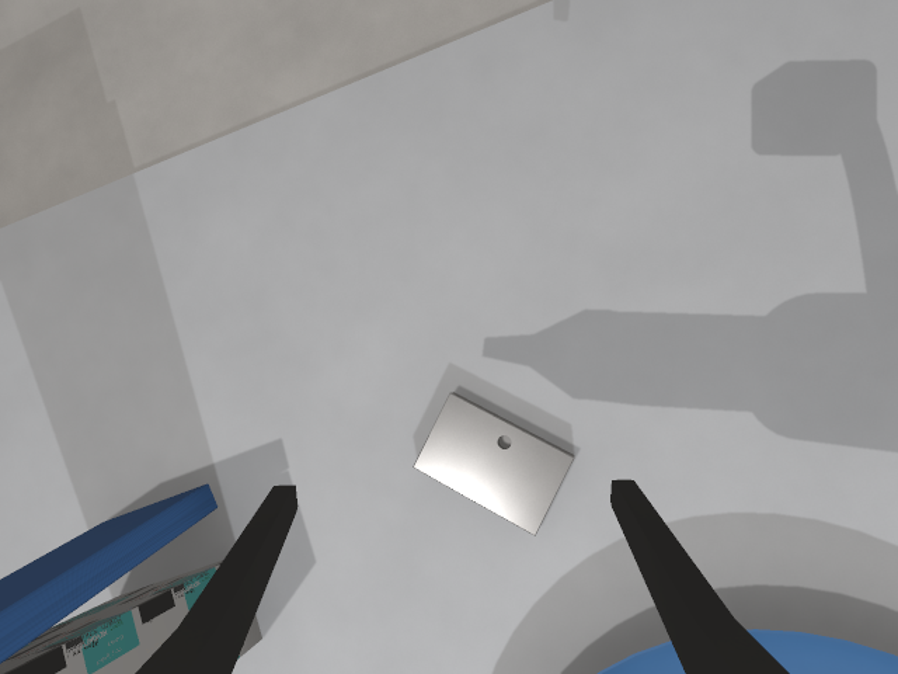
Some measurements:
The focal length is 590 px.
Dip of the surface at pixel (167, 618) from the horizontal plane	90°
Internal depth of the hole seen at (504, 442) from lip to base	0.7 cm
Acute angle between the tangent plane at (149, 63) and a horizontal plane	0°
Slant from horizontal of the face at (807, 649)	36°
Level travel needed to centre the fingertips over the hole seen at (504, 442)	0.3 cm
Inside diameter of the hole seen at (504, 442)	0.7 cm
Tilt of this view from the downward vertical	12°
